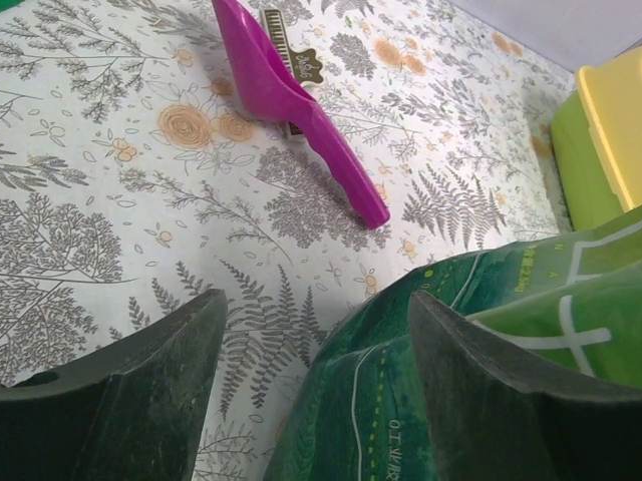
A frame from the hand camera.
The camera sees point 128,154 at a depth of 11.5 inches.
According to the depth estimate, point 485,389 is 3.3 inches from the camera.
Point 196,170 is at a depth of 12.3 inches.
